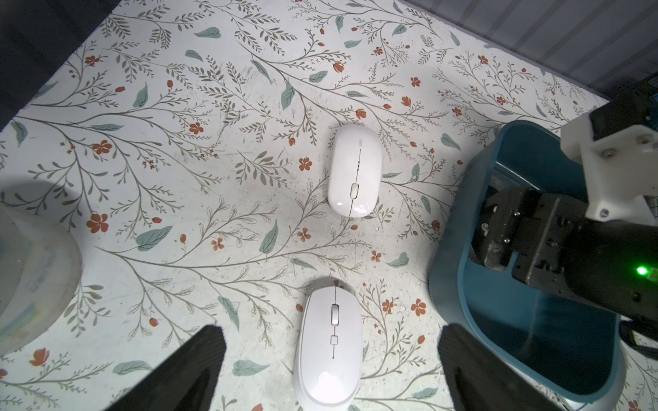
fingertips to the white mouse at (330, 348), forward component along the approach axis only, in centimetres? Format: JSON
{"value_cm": 6.7}
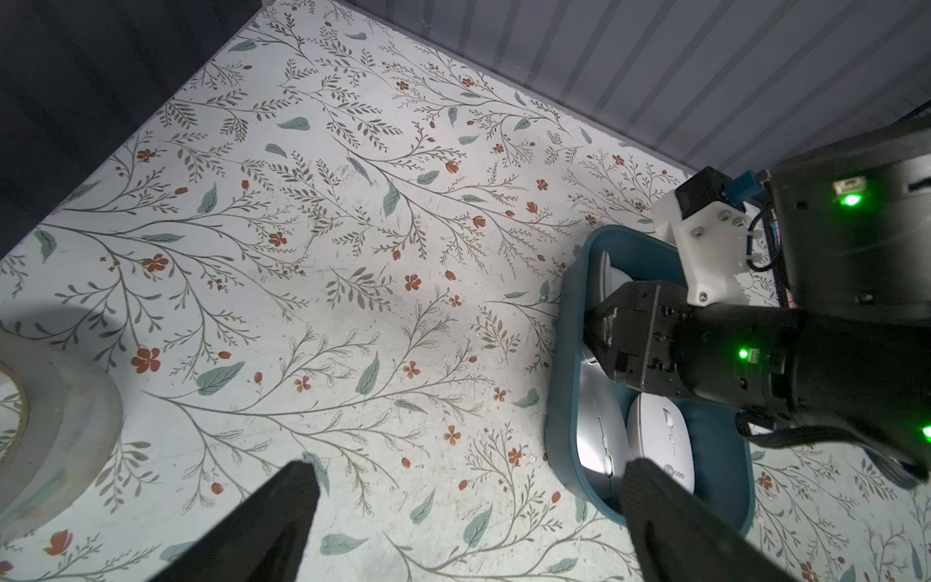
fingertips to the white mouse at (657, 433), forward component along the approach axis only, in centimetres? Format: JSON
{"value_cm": 14.6}
